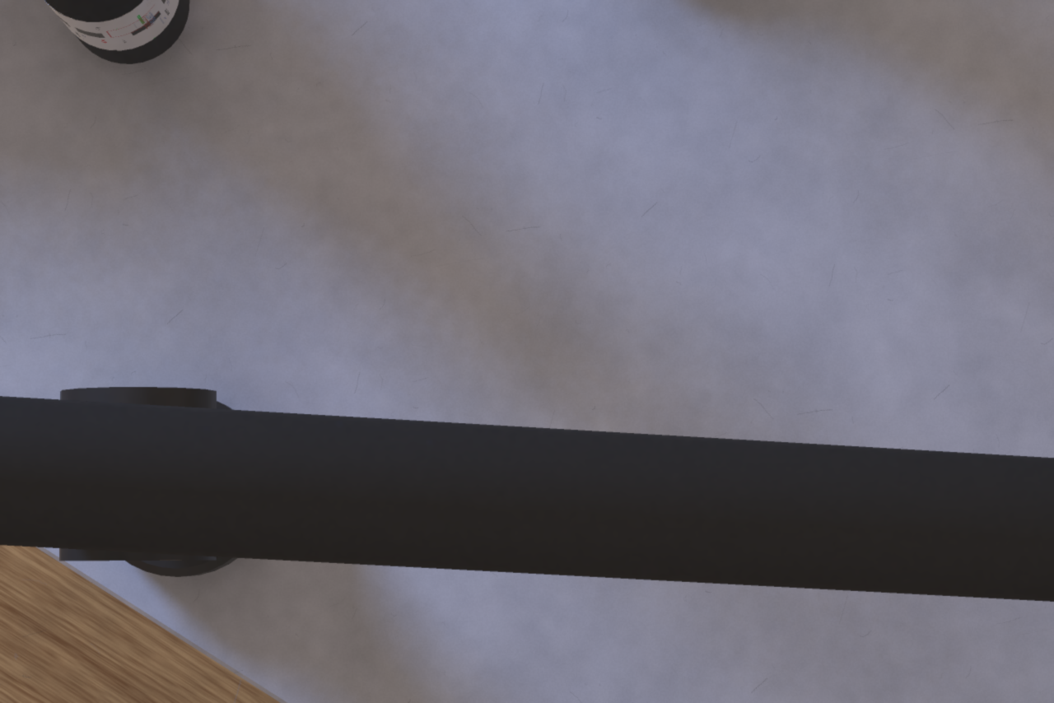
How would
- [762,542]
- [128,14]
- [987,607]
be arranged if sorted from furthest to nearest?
[987,607] > [128,14] > [762,542]

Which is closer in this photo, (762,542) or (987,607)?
(762,542)

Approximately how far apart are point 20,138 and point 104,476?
0.484 meters

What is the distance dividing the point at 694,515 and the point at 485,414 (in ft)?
1.403

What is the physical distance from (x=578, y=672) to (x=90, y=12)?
39.3 centimetres

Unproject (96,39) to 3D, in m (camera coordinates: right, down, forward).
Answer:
(-0.201, -0.146, 1.408)

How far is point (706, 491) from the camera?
104.6cm

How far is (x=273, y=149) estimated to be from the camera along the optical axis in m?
1.473

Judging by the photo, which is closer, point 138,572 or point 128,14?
point 128,14

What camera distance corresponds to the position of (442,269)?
1469 mm

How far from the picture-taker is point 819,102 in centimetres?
147.4

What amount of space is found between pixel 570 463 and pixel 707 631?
0.429 meters

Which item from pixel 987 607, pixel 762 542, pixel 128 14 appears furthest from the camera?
pixel 987 607

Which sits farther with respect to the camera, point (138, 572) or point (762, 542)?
point (138, 572)

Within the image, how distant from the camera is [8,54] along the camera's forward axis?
4.845 feet

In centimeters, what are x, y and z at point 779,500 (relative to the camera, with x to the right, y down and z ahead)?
(8.8, 5.2, 104.8)

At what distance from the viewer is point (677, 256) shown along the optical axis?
146.9cm

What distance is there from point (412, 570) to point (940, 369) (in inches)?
10.78

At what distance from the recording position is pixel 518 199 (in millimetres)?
1471

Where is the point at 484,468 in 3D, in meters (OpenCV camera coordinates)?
(-0.015, 0.040, 1.040)

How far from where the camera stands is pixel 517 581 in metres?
1.458

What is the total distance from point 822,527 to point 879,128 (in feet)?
1.517

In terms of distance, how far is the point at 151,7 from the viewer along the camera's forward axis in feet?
4.545
